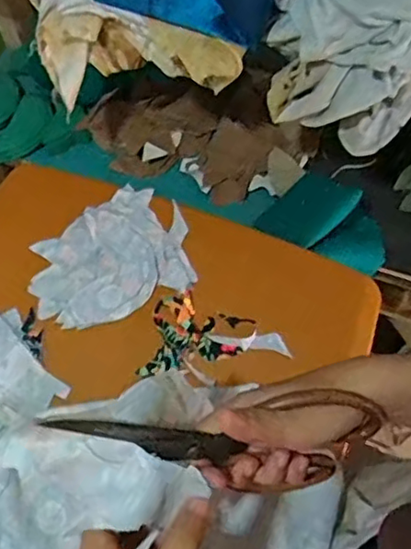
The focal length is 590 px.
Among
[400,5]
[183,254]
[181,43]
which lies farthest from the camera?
[183,254]

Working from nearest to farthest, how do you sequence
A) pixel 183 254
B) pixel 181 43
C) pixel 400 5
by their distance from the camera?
pixel 400 5, pixel 181 43, pixel 183 254

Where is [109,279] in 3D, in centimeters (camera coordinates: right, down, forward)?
(-10.4, 0.4, 64.8)

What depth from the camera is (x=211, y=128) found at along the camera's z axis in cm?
83.8

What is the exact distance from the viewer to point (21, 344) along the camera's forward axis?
24.42 inches

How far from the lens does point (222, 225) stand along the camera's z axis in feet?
2.258

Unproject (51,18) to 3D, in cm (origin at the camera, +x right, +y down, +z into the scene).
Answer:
(-16.3, -27.2, 61.1)

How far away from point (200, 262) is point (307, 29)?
264 millimetres

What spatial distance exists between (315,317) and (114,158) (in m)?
0.390

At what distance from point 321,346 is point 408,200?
0.924ft

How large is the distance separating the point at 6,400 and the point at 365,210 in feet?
1.595

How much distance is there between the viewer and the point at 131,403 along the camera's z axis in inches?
15.12

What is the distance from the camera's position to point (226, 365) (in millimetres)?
601

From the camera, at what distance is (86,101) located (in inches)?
33.04

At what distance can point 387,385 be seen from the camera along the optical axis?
36.5cm

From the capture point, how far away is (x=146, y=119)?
816 mm

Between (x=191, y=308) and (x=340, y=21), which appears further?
(x=191, y=308)

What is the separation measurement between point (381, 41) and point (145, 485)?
41.2 cm

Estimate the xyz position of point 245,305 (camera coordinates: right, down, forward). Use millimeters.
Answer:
(41, 30, 626)

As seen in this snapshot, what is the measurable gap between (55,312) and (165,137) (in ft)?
1.035

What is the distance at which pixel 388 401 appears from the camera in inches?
14.31

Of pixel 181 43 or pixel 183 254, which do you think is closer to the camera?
pixel 181 43
